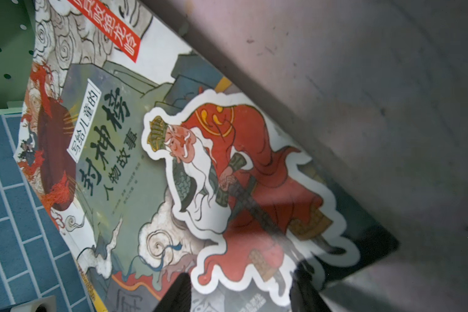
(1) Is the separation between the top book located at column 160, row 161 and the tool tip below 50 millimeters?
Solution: No
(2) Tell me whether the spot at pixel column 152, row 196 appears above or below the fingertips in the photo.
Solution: Above
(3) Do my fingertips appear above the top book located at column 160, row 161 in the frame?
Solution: No
